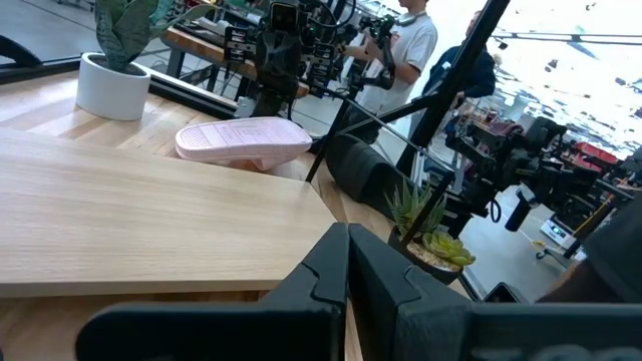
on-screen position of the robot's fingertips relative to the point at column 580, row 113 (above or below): Below
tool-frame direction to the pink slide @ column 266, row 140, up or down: Down
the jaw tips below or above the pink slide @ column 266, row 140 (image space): Below
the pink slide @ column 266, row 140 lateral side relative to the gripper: Left
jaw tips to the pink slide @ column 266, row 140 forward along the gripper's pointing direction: 43.2 centimeters
